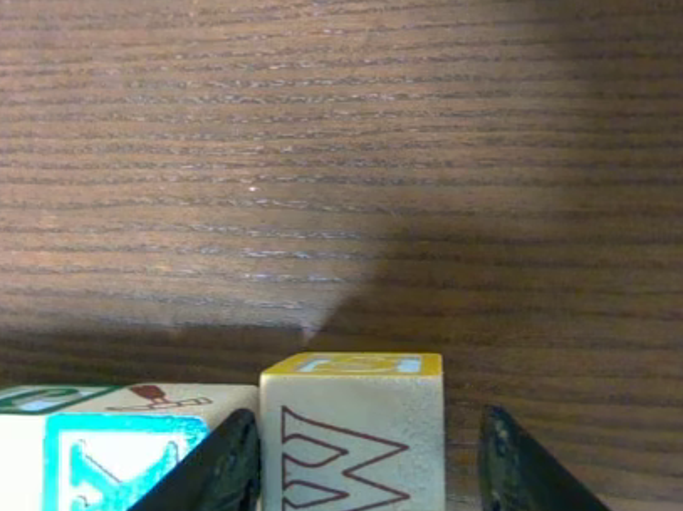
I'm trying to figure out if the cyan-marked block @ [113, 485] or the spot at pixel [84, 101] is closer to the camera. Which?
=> the cyan-marked block @ [113, 485]
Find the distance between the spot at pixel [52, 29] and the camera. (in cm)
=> 13.3cm
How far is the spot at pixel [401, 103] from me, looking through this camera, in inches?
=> 4.6in
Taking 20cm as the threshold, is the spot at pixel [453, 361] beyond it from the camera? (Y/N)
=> N
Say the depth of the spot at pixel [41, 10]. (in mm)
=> 134mm
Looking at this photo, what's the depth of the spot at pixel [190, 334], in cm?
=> 12.2cm
